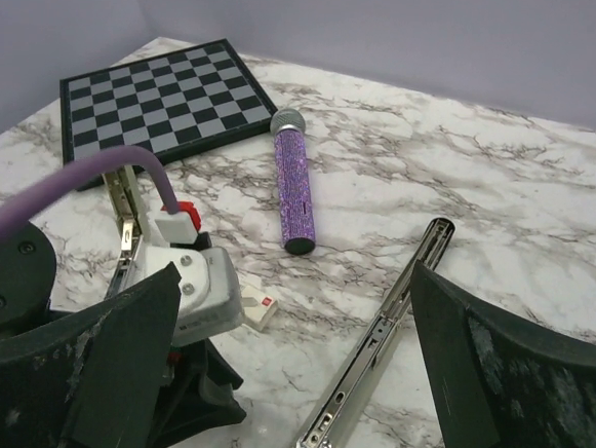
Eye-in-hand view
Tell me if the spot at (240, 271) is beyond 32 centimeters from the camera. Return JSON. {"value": true}
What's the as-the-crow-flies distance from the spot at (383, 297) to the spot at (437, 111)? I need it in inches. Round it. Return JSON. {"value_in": 14}
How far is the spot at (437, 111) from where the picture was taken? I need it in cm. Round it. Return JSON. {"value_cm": 62}
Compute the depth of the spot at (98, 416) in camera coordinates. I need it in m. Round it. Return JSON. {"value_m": 0.09}
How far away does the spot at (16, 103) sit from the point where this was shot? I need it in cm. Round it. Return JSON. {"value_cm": 71}
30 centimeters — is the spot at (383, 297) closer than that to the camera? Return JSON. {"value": false}
